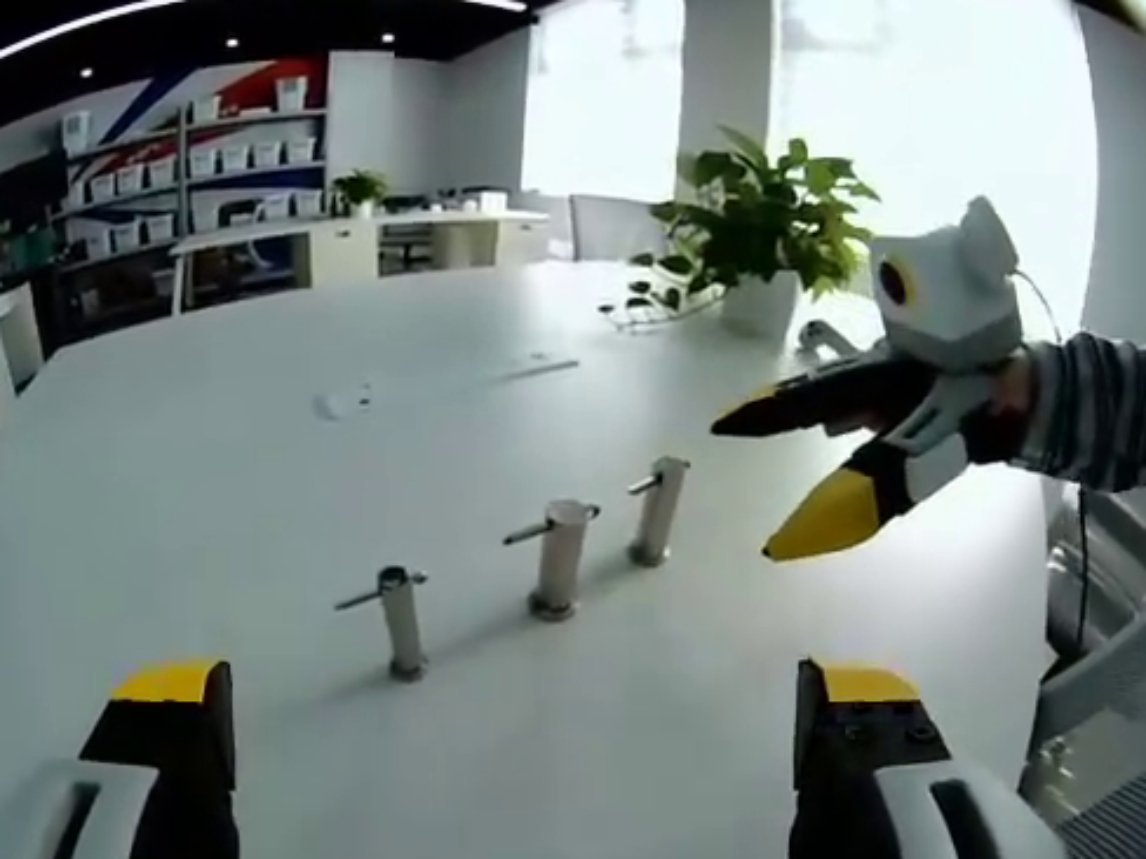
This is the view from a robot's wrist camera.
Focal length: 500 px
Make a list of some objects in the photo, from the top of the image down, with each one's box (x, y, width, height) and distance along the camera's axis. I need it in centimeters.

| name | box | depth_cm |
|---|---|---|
| white storage bin | [275, 77, 33, 36] | 379.3 |
| green potted plant | [627, 127, 251, 211] | 65.3 |
| white storage bin | [254, 141, 28, 28] | 393.9 |
| white storage bin | [188, 146, 28, 32] | 362.0 |
| green potted plant | [331, 169, 56, 49] | 289.3 |
| white storage bin | [258, 195, 33, 26] | 424.6 |
| white desk | [171, 209, 379, 108] | 261.9 |
| white storage bin | [113, 221, 28, 32] | 351.0 |

